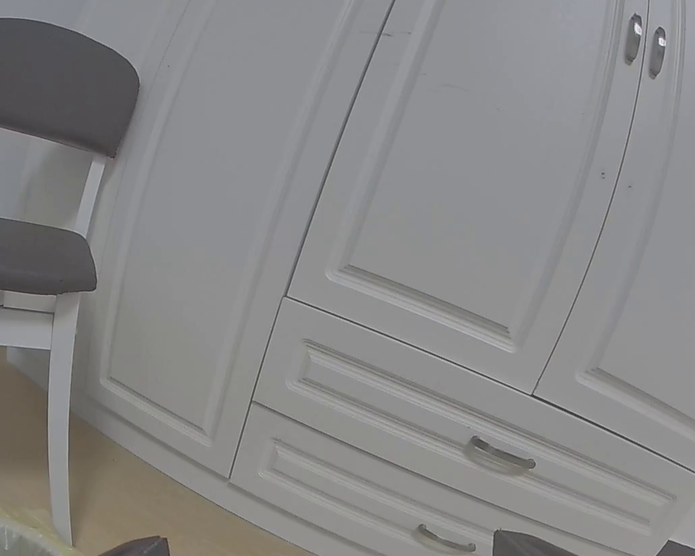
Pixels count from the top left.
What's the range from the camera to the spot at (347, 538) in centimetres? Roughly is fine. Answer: 50
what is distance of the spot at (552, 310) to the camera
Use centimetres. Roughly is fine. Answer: 46
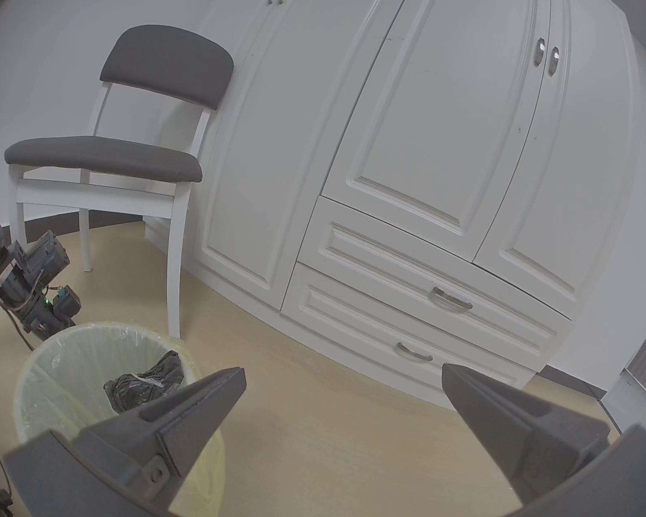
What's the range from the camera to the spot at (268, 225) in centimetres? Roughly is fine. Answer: 58
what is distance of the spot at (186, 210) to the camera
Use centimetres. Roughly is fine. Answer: 33
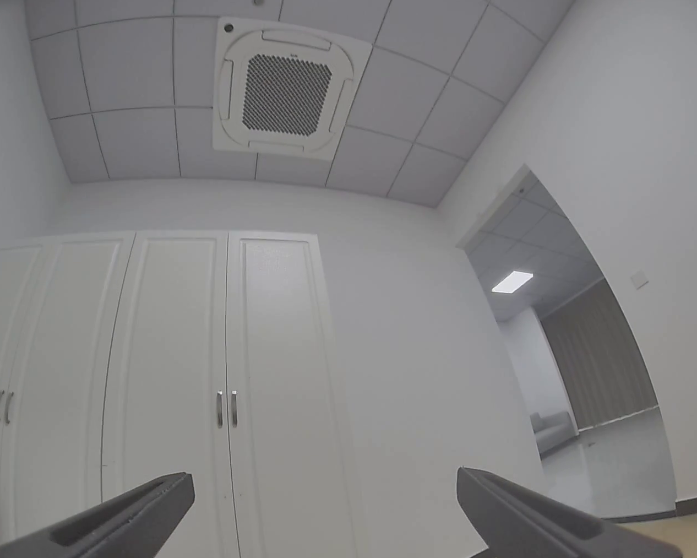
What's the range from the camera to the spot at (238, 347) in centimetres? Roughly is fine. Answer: 89
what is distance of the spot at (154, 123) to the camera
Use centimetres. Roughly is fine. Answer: 163
